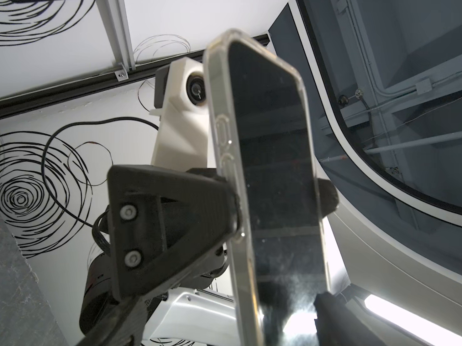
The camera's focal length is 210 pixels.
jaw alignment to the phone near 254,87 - right: 0.4 inches, up: 3.2 inches
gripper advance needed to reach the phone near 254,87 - 1.0 inches
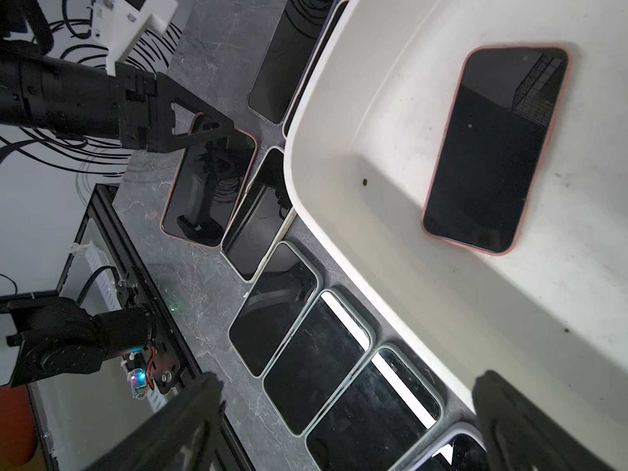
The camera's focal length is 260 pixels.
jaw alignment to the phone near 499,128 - right: 4.6 inches, up: 2.6 inches
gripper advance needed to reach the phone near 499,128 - 6.3 inches
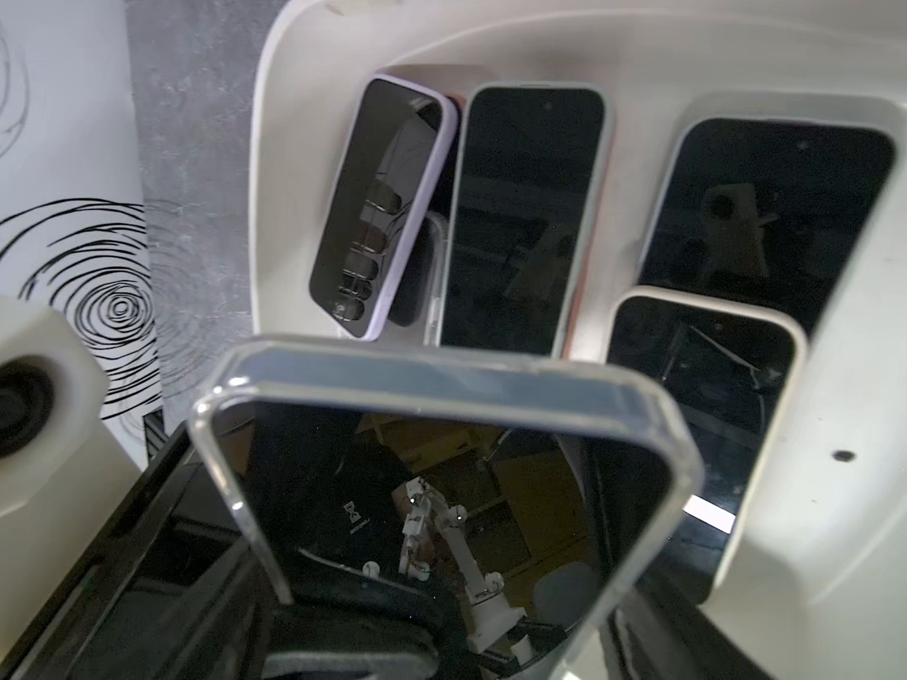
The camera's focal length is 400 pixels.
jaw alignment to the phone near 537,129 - right: 1.9 inches, up: 3.2 inches
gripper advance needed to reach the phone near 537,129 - 6.0 inches
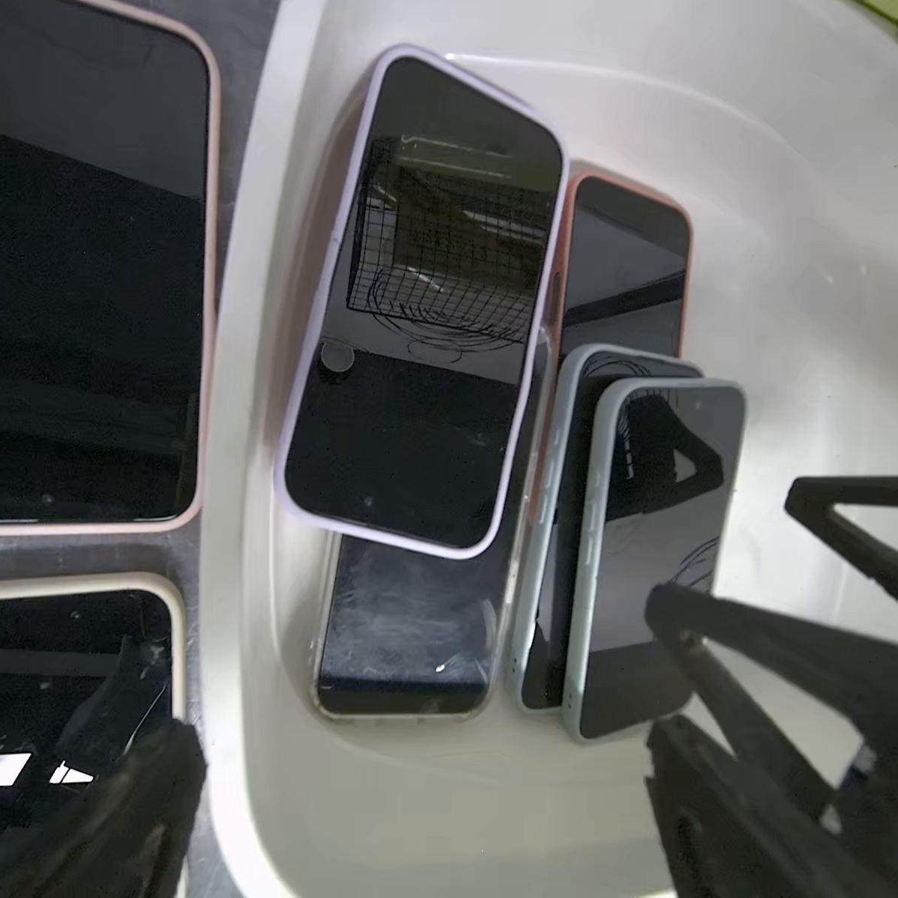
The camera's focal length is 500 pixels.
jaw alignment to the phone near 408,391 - left: 0.2 inches, up: 1.3 inches
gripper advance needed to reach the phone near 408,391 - 3.6 inches
